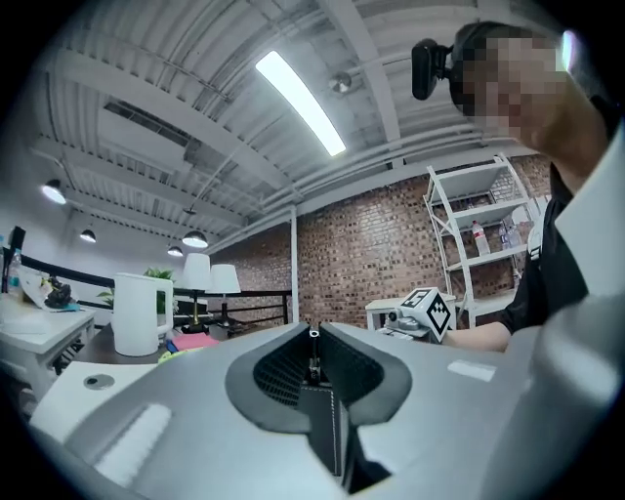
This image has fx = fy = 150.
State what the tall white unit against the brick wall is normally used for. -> Storing or displaying items.
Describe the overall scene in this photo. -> A fisheye view shows an indoor room with a brick wall, a white ceiling with exposed beams, and several lights. A grey gripper with dark textured jaws fills the foreground, and a person wearing a head-mounted device leans in on the right. White tables, a white pitcher-like container, lamps and a white shelving unit are also visible.
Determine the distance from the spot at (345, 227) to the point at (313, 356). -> The distance is about 2.41 metres.
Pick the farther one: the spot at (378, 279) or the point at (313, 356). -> the spot at (378, 279)
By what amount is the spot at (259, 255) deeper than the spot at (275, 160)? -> 1.20 metres behind.
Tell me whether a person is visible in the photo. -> Yes, on the right side.
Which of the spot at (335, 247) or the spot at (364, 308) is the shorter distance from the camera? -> It's the spot at (364, 308).
